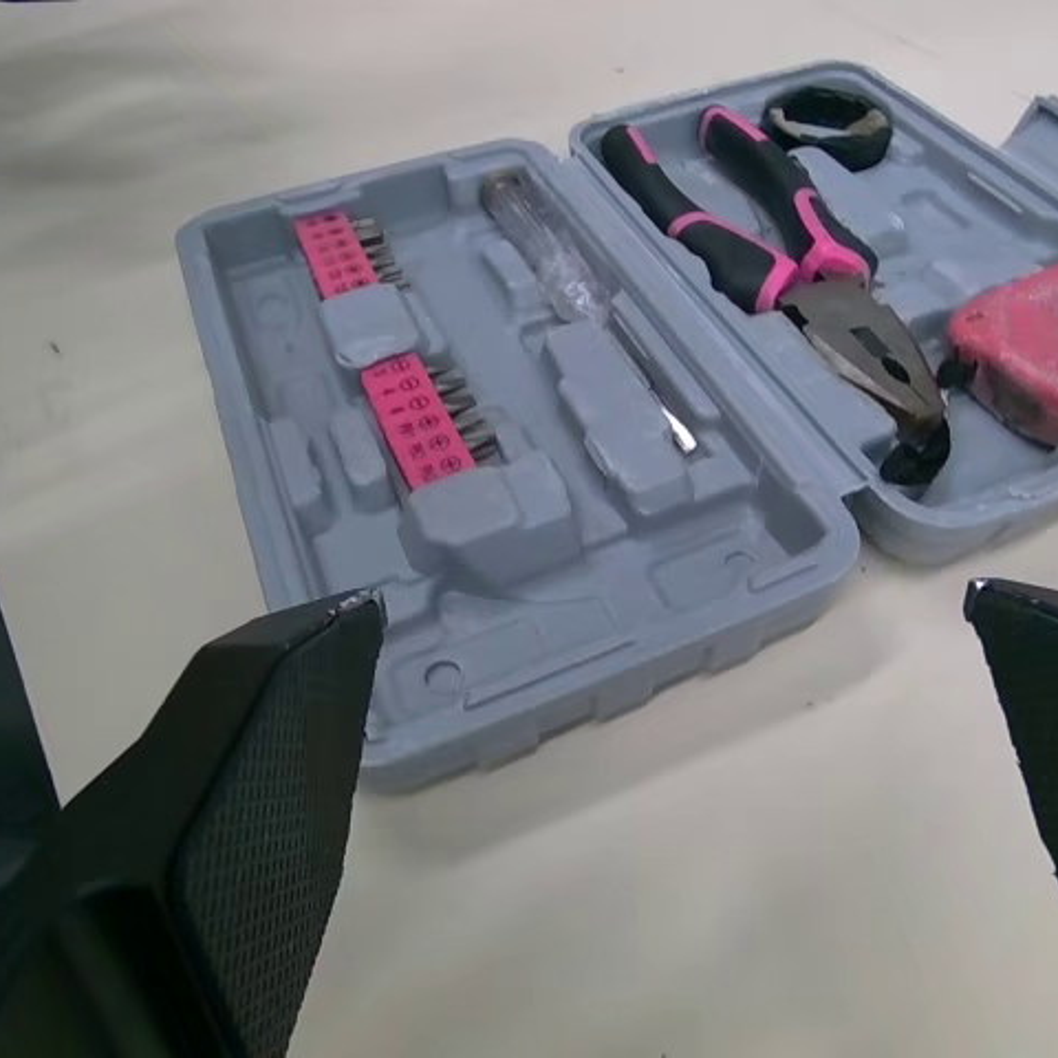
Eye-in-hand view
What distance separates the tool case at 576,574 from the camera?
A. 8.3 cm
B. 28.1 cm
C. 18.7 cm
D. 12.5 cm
C

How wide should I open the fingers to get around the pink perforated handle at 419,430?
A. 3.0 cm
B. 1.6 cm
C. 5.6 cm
B

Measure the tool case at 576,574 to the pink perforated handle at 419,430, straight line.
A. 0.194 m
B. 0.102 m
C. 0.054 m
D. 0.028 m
C

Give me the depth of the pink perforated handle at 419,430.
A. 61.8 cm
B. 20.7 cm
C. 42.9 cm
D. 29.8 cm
B

